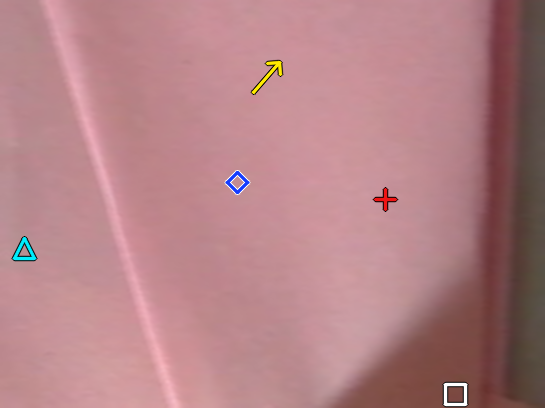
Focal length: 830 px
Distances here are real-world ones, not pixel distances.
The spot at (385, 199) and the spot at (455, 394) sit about 1.8 centimetres from each other.
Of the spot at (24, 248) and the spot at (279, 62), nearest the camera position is the spot at (279, 62).
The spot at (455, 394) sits 7.4 centimetres from the camera.
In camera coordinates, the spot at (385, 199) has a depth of 7.5 centimetres.
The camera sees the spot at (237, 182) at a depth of 8.3 centimetres.
